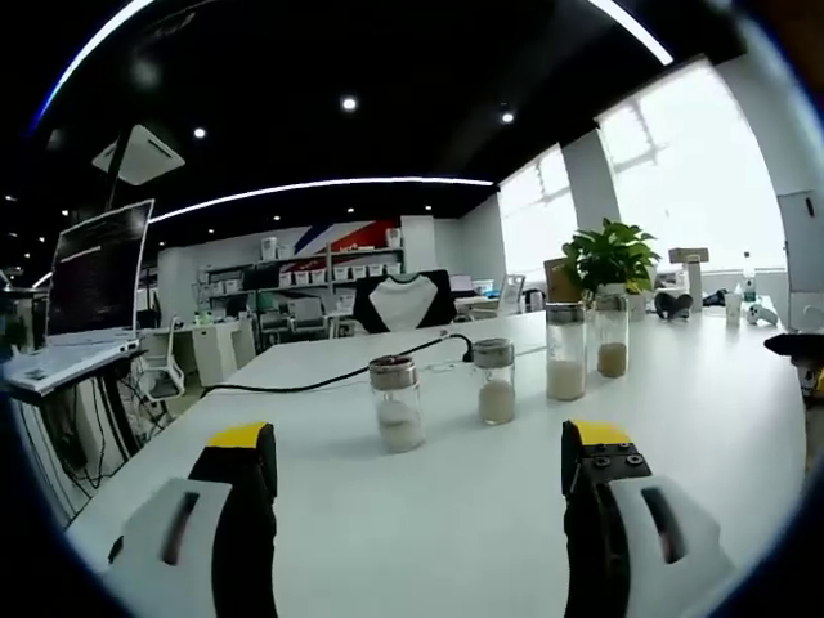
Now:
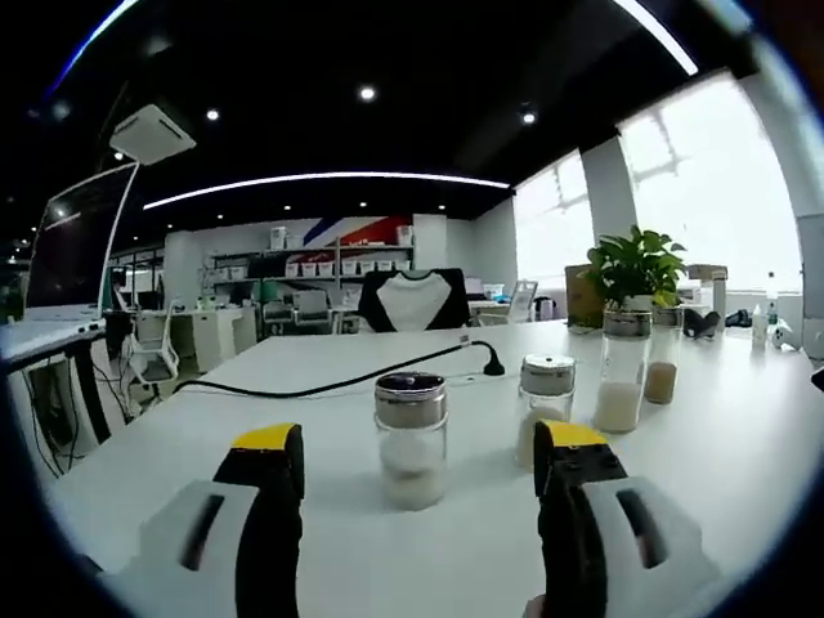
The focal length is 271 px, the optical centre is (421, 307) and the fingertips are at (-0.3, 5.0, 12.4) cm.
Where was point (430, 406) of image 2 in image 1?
[404, 374]
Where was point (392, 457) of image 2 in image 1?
[382, 414]
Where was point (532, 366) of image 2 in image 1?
[480, 346]
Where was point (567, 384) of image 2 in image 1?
[506, 358]
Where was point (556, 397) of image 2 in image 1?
[500, 369]
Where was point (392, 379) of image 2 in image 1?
[379, 360]
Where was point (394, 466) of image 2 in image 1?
[384, 421]
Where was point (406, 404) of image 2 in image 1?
[389, 373]
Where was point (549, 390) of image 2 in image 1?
[493, 364]
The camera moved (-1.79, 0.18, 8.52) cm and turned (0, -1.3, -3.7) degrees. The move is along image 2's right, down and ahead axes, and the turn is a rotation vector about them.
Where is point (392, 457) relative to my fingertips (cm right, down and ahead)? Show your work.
Same point in image 1: (382, 414)
Lens distortion: too large to triangulate
Depth ≈ 14.4 cm
Right of the camera ≈ -1.8 cm
Down from the camera ≈ 9.0 cm
Offset = (right, down, depth) - fingertips = (-1.8, 9.0, 14.4) - (-0.3, 5.0, 12.4) = (-1.5, 4.0, 2.0) cm
Between the fingers? no
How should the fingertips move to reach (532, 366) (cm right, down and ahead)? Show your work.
Same point in image 1: (480, 346)
Lens distortion: too large to triangulate
Depth ≈ 18.4 cm
Right of the camera ≈ 8.2 cm
Down from the camera ≈ 4.3 cm
Offset = (right, down, depth) - fingertips = (8.2, 4.3, 18.4) - (-0.3, 5.0, 12.4) = (8.5, -0.7, 6.0) cm
Between the fingers? no
